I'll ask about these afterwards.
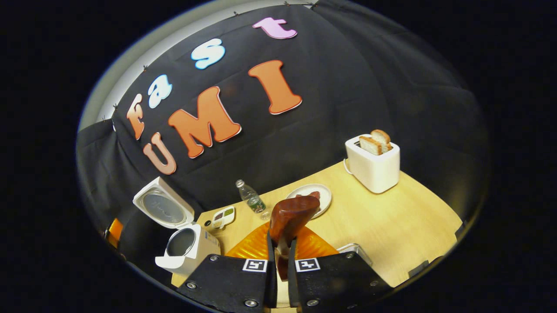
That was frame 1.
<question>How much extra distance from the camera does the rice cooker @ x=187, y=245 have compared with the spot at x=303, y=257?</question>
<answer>239 millimetres.</answer>
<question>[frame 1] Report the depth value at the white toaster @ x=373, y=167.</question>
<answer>343 millimetres.</answer>
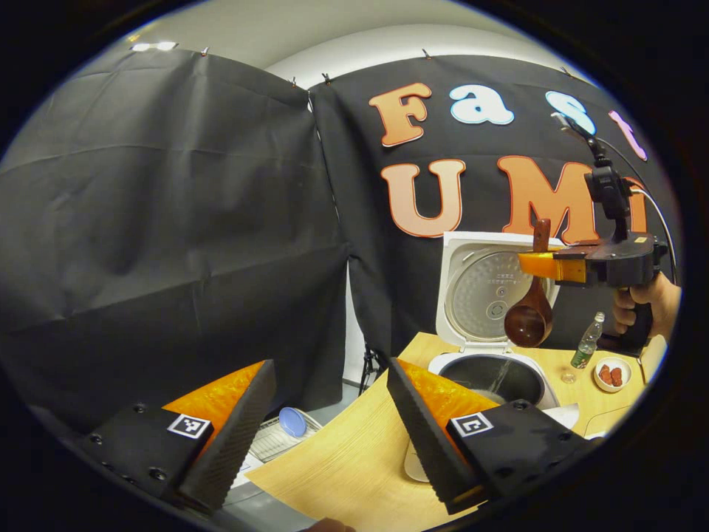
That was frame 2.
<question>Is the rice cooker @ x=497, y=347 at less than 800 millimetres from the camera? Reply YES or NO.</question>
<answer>YES.</answer>
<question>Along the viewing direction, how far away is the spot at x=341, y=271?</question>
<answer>1063 millimetres.</answer>
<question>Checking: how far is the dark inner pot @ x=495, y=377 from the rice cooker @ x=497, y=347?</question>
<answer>71 millimetres.</answer>
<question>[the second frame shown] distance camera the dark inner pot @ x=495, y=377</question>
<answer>374 millimetres.</answer>
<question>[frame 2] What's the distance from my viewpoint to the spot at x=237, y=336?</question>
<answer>585 millimetres.</answer>
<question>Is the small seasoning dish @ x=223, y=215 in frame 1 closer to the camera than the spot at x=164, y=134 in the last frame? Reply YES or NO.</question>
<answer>NO.</answer>
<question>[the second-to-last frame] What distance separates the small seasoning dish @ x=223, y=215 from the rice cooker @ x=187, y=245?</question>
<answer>337 millimetres.</answer>
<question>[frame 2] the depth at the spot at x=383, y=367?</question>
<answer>1183 millimetres.</answer>
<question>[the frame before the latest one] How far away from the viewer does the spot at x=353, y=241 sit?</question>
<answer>277 millimetres.</answer>
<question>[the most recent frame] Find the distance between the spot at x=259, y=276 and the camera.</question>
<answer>653 millimetres.</answer>
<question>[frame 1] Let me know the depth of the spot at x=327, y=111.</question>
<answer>606 millimetres.</answer>
